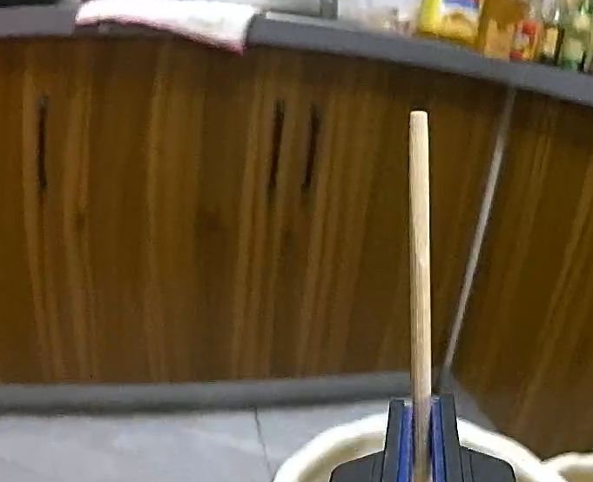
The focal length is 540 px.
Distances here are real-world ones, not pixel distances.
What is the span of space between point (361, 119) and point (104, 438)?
0.80 meters

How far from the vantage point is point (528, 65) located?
86.0 centimetres

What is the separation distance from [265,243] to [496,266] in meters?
0.45

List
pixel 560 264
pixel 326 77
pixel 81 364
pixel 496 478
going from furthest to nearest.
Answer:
pixel 81 364 → pixel 326 77 → pixel 560 264 → pixel 496 478

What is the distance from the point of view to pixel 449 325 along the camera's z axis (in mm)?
1139

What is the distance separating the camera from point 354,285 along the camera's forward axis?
1.05 meters

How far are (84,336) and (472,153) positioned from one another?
822 millimetres

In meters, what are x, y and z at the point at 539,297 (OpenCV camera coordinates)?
(0.416, 0.096, 0.856)

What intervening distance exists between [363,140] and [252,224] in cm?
24.5

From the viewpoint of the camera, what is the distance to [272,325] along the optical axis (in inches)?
41.25

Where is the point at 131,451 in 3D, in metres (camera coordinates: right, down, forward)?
(-0.346, 0.401, 0.977)

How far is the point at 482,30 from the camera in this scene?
4.177 feet

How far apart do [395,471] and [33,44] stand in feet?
2.90

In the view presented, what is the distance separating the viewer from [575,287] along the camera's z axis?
767mm

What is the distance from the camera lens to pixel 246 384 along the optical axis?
3.575 feet

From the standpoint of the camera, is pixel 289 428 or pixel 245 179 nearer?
pixel 245 179

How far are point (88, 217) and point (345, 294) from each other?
20.16 inches

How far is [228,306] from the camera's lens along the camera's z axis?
1.01m

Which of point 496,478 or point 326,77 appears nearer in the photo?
point 496,478

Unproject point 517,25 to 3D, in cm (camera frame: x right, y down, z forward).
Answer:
(52.6, -55.8, 119.7)

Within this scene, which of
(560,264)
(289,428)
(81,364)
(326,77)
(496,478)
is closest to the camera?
(496,478)

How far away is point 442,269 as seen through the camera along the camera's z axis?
1076 millimetres

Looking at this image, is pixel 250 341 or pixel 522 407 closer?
pixel 522 407
